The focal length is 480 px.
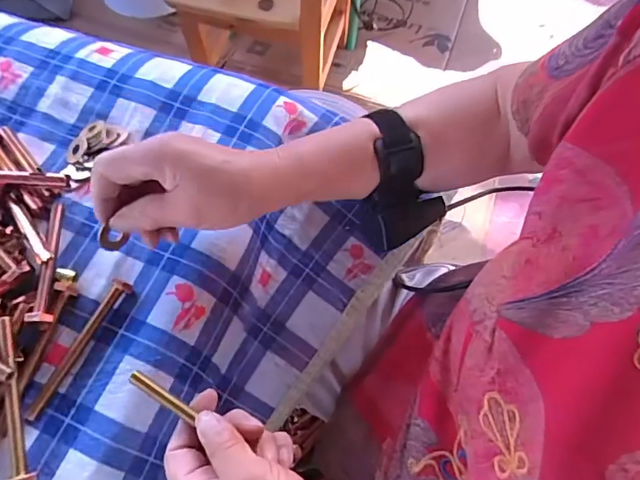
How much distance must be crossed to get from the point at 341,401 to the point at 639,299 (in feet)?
0.942

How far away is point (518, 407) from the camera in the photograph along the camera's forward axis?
0.754ft

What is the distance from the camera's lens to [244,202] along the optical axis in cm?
31.3

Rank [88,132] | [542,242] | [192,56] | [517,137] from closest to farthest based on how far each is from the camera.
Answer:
[542,242]
[517,137]
[88,132]
[192,56]

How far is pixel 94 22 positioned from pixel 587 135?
117.4 cm

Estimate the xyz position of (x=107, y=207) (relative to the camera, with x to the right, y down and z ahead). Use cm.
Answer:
(-13.8, -2.1, 31.1)

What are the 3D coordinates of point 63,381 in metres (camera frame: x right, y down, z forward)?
(-0.173, 0.096, 0.324)

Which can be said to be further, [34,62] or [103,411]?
[34,62]

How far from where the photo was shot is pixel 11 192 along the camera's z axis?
37.9 centimetres

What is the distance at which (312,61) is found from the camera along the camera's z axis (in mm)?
882

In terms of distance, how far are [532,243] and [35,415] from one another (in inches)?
12.68

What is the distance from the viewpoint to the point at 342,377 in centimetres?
44.6

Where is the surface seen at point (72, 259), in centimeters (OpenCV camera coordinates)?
(-18.8, 1.5, 36.3)

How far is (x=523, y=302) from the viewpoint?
0.793ft

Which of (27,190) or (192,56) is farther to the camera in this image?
(192,56)

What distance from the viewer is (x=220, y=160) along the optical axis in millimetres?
305

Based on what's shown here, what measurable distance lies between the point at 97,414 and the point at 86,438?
0.015 metres

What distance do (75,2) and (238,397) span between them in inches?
47.02

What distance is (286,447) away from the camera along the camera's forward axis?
1.008ft

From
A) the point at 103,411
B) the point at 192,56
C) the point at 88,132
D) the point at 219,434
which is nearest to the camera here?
the point at 219,434

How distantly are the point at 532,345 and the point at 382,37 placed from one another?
3.471 ft

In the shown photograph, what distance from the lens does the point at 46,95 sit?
0.429 m

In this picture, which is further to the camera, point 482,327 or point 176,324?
point 176,324
